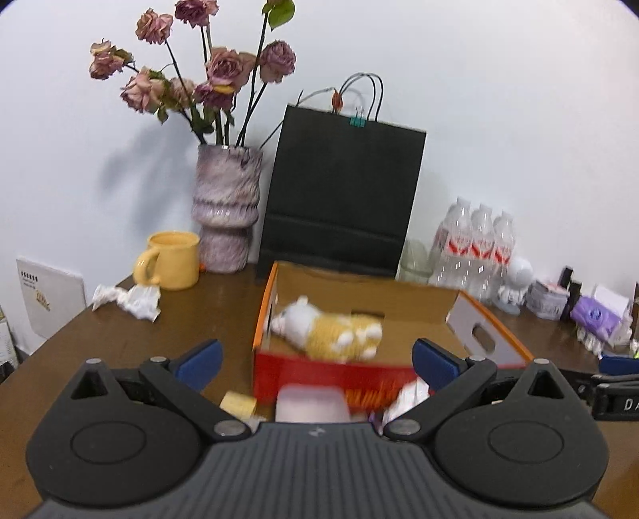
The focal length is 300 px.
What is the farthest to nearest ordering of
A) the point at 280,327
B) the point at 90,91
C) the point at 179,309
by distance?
1. the point at 90,91
2. the point at 179,309
3. the point at 280,327

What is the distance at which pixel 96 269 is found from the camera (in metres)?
0.686

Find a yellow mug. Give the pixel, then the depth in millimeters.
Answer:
(172, 266), 447 millimeters

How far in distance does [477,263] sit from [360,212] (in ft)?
1.026

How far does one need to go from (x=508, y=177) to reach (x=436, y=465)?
0.746 m

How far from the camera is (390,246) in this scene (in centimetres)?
53.2

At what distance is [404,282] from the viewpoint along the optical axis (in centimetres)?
48.3

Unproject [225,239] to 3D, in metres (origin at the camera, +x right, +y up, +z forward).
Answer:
(-0.175, 0.055, 0.544)

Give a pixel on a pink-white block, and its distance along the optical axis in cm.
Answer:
[312, 403], 24.3 cm

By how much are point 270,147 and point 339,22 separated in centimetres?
33.3

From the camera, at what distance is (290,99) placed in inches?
21.68

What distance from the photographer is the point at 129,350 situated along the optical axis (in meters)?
0.303

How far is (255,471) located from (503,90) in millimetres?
804

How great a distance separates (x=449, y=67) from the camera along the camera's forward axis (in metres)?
0.512

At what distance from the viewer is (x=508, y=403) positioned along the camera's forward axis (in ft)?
0.197

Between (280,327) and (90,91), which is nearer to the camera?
(280,327)

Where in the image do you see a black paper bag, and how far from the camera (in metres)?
(340,200), 0.515 metres

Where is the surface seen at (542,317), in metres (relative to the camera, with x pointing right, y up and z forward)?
(0.594, -0.130, 0.624)

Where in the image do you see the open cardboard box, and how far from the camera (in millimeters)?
[459, 310], 485 millimeters

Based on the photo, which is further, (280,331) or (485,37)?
(485,37)

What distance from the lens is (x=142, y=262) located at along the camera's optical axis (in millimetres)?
400
